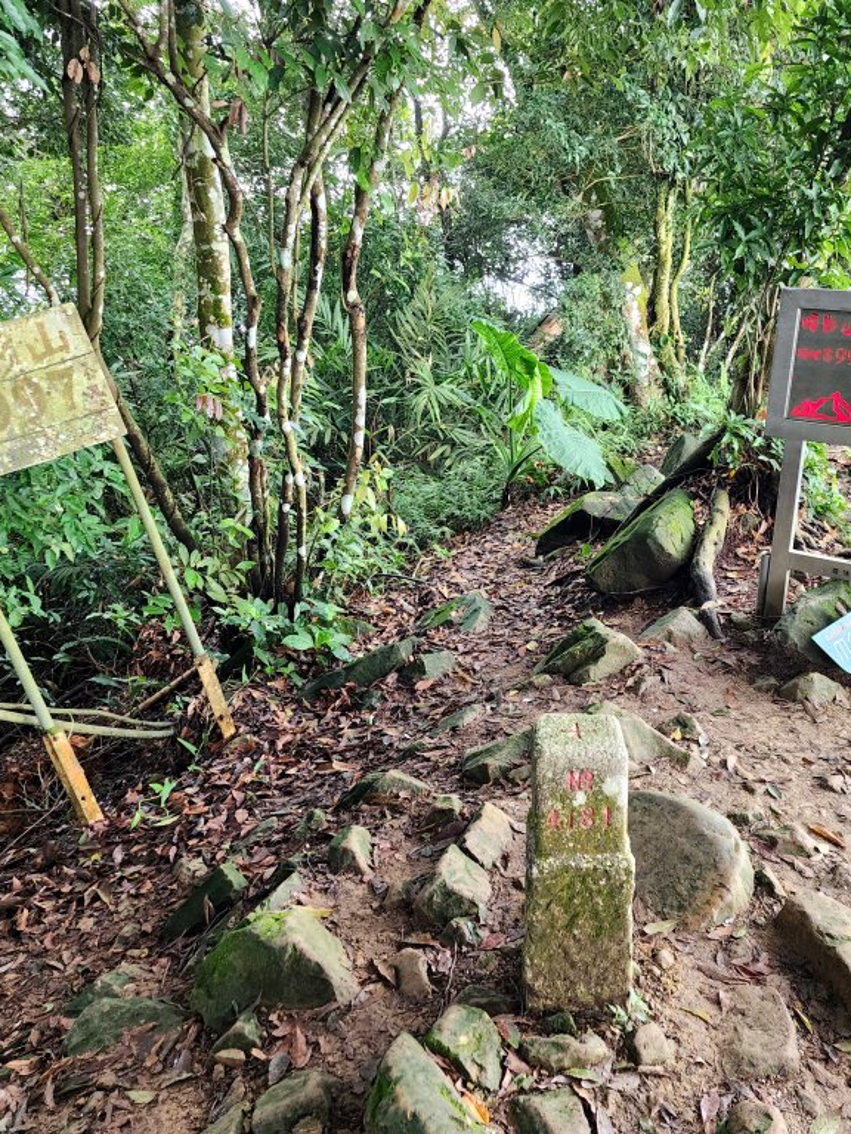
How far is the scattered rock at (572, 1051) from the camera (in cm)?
196.8
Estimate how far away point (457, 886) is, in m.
2.473
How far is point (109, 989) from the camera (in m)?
2.656
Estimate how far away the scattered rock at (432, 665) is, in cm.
468.0
